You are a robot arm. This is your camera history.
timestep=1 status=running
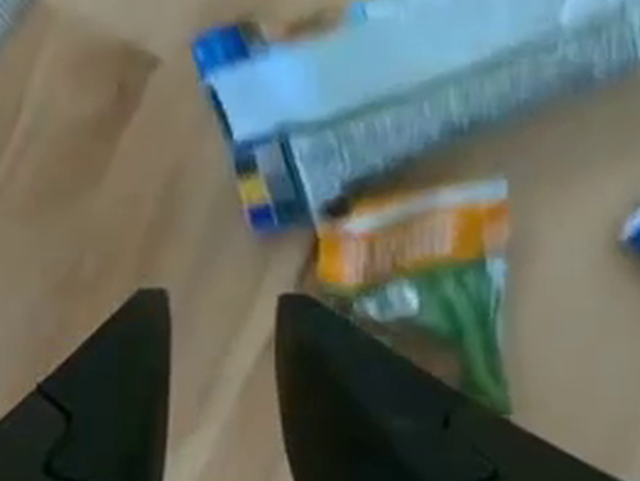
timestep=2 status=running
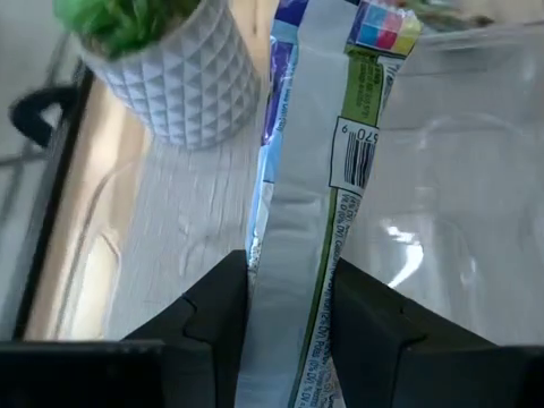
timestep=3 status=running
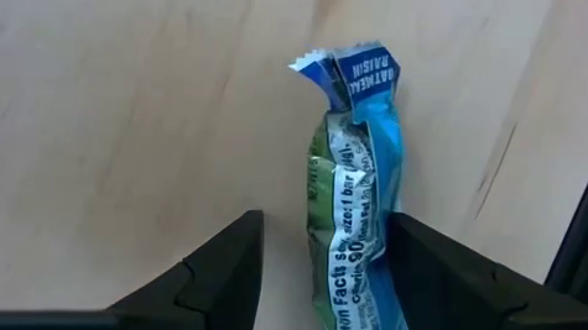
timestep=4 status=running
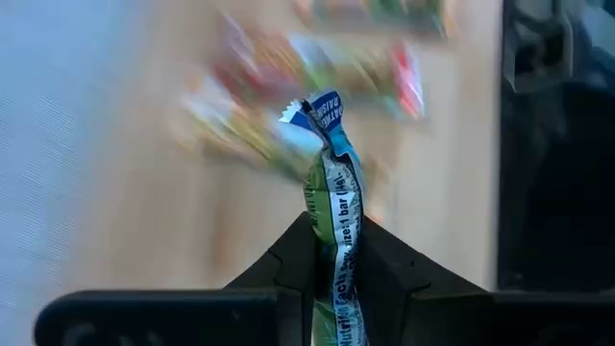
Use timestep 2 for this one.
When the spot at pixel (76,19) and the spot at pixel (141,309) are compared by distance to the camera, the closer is the spot at pixel (76,19).
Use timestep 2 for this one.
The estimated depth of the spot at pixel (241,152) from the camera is 0.359 m.
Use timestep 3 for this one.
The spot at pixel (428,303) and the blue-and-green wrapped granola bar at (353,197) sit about 0.027 m from each other.
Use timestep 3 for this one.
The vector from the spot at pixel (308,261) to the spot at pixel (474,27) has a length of 0.075 m.
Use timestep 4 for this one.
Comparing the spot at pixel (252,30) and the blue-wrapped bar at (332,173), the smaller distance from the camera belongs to the blue-wrapped bar at (332,173).
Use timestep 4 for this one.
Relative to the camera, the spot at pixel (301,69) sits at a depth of 0.188 m.
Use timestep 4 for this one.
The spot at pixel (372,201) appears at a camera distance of 0.216 m.
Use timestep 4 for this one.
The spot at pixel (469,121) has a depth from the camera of 0.260 m.
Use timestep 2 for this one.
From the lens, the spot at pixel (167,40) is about 0.263 m away.
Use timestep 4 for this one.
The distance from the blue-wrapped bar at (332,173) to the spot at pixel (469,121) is 0.227 m.
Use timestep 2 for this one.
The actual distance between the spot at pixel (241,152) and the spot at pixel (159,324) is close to 0.305 m.
